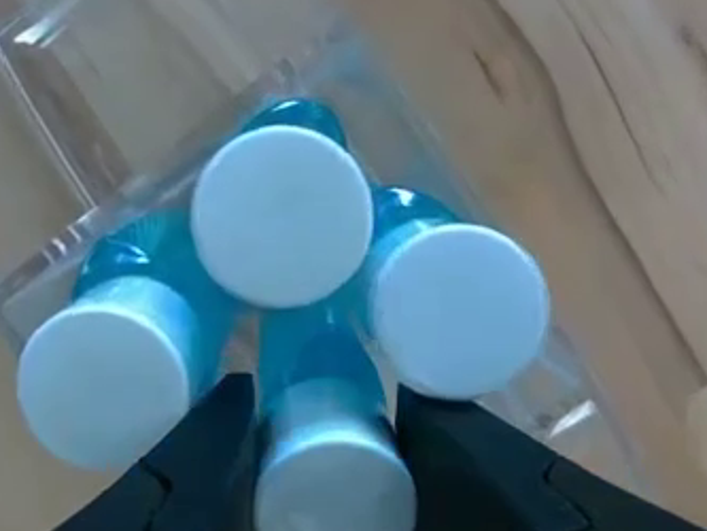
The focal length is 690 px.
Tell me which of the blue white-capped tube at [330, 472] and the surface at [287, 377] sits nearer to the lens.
The blue white-capped tube at [330, 472]
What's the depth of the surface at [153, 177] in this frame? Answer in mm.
173 mm
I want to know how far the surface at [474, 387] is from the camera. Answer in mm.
88 mm
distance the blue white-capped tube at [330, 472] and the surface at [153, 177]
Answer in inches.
4.3 in
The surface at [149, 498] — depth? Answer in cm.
6.3 cm
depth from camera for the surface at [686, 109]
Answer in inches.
7.5 in
